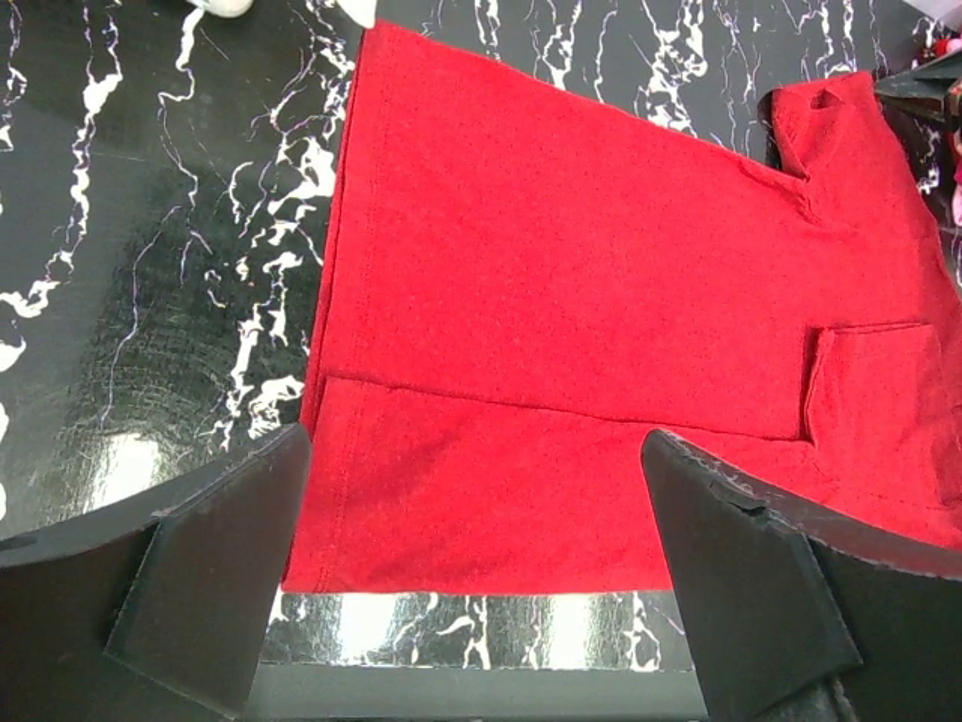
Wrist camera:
**how much to nudge the hand left or right for the red cloth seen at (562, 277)
1. right by 58 mm
2. left by 58 mm**
1. right by 58 mm

**Please estimate how far the red cloth lies ahead of the gripper tips along its pointing axis.
1. 442 mm
2. 132 mm
3. 241 mm
4. 811 mm**
3. 241 mm

